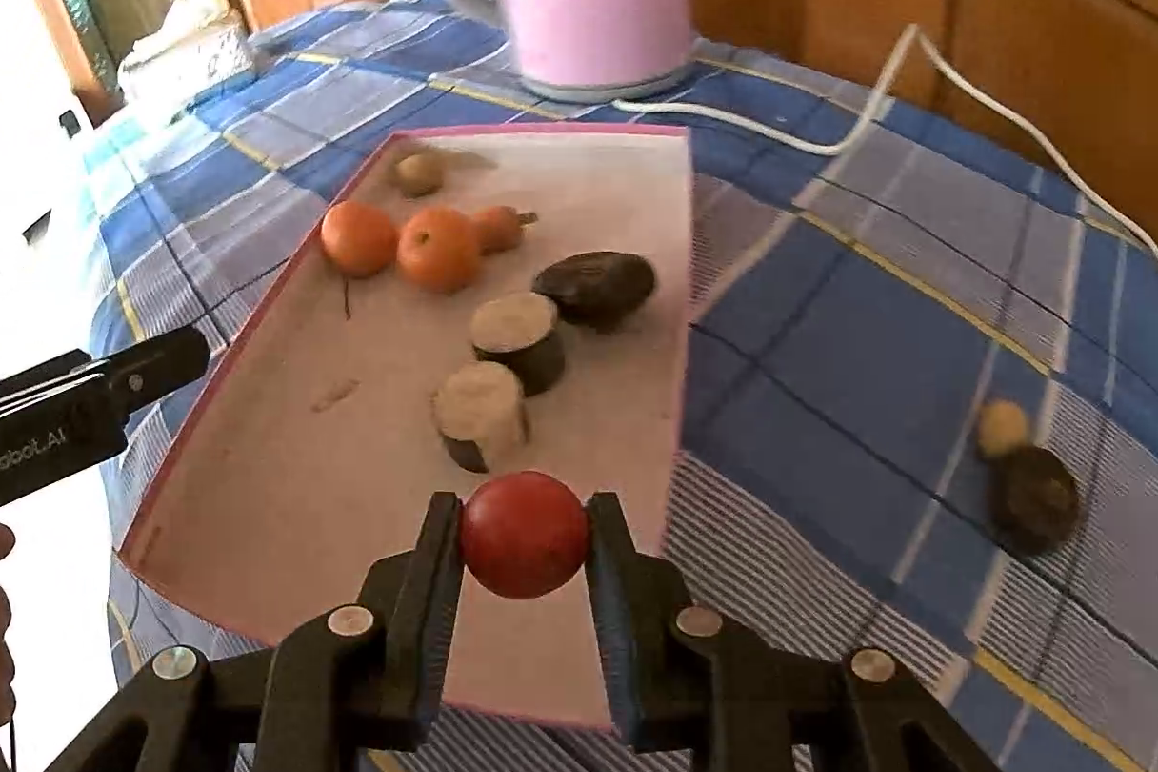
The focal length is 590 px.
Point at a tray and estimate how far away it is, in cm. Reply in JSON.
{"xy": [305, 463], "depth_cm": 22.4}
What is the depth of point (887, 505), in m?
0.182
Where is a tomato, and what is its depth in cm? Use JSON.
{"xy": [522, 523], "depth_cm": 10.6}
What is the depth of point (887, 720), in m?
0.053
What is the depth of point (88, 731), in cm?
4.7
